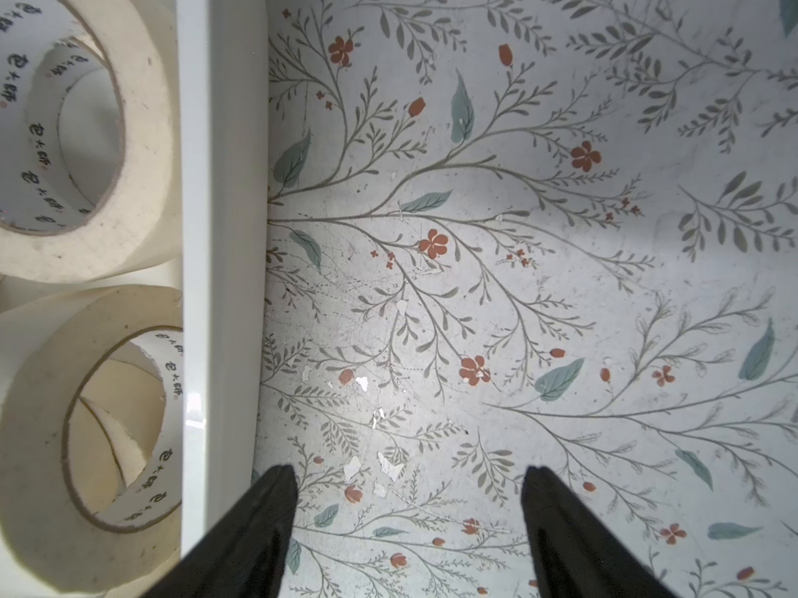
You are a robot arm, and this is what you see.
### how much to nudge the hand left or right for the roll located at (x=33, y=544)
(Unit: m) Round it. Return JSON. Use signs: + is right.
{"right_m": -0.12}

